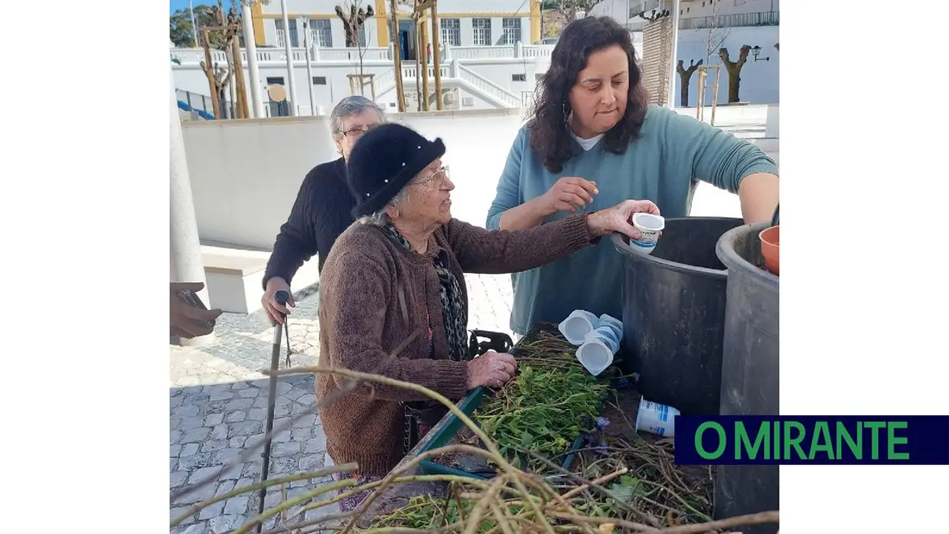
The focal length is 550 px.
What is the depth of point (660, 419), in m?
1.125
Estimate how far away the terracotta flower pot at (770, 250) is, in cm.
70.2
